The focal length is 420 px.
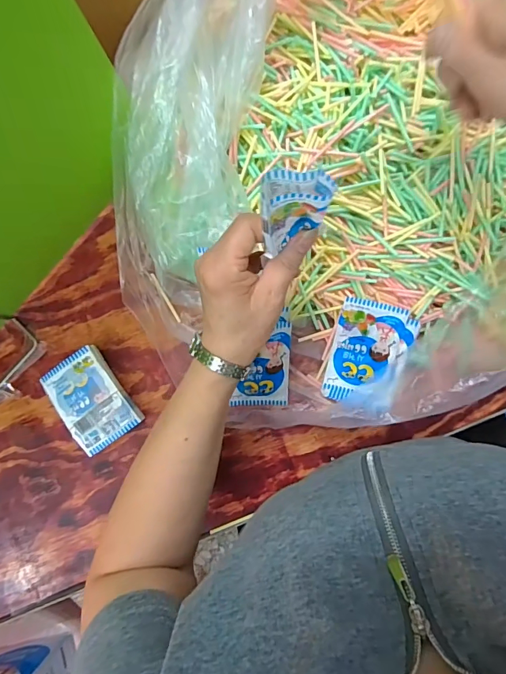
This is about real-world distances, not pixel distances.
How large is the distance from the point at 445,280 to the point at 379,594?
31.5 centimetres

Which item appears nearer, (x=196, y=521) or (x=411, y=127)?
(x=196, y=521)

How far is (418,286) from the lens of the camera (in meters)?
0.44

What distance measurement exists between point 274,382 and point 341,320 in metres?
0.10

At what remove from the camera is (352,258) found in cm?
42.9

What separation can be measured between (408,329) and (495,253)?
0.358 ft

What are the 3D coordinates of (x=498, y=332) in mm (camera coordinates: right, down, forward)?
(254, -5, 434)

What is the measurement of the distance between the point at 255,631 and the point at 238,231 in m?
0.23

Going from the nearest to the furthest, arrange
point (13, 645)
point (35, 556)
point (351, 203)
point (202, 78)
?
point (202, 78), point (351, 203), point (35, 556), point (13, 645)

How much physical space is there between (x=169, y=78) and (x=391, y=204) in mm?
236

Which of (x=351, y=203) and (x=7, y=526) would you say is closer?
(x=351, y=203)

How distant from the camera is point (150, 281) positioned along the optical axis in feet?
1.50

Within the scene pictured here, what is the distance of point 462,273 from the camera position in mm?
416

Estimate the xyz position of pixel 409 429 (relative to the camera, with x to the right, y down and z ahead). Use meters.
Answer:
(0.172, 0.102, 0.459)

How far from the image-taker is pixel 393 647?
19.5cm

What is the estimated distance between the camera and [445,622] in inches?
7.66

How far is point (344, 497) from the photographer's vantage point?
0.26m

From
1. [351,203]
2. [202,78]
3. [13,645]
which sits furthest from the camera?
[13,645]

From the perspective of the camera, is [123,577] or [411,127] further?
[411,127]

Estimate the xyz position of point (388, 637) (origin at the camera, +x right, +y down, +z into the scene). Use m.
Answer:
(0.064, 0.143, 0.199)

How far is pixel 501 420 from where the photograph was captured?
558 mm

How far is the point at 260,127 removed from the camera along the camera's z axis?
417mm

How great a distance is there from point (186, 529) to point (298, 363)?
0.706 feet
